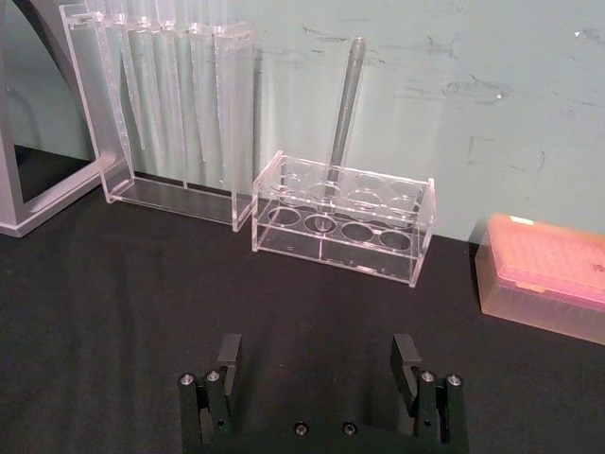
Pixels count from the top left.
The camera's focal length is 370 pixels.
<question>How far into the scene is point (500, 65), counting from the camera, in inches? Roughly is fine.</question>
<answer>~12 inches</answer>
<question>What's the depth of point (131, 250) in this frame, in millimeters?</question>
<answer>~342 millimeters</answer>
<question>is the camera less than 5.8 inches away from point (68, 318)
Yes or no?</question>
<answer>no</answer>
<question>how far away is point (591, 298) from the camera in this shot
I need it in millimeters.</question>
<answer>~275 millimeters</answer>
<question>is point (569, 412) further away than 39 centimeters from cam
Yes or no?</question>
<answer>no</answer>
